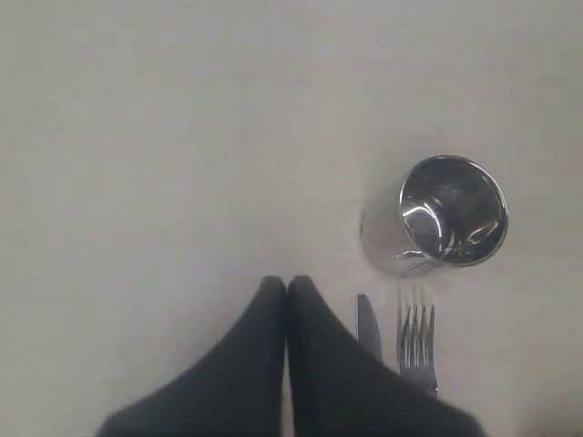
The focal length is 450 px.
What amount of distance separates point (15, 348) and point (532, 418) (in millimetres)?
348

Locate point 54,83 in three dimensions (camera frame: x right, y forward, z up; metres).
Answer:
(-0.176, 0.338, 0.086)

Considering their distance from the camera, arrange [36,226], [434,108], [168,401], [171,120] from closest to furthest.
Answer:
[168,401], [36,226], [171,120], [434,108]

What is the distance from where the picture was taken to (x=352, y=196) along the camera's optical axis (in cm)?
34.6

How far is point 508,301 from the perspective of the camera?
0.340m

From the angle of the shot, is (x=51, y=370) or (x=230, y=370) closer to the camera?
(x=230, y=370)

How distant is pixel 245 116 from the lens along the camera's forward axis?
353mm

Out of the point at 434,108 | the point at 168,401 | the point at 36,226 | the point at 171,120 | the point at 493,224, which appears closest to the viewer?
the point at 168,401

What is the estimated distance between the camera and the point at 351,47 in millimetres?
387

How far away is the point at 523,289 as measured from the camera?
34.5 cm

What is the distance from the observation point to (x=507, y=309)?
13.30 inches

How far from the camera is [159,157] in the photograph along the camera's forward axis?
333 mm

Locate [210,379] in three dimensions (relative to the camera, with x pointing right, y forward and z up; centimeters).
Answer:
(-1.2, 6.7, -2.7)

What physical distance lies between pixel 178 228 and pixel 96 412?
4.92 inches

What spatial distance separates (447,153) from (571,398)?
0.201 metres

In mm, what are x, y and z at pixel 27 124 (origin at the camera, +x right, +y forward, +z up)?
(-189, 326, 54)

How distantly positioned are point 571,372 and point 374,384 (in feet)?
1.132

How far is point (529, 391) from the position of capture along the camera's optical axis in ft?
1.058

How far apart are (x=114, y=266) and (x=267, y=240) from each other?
0.346 ft

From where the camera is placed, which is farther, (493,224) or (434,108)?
(434,108)

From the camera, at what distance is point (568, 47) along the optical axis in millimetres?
421

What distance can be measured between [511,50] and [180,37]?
29.2cm

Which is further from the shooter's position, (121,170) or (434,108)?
(434,108)
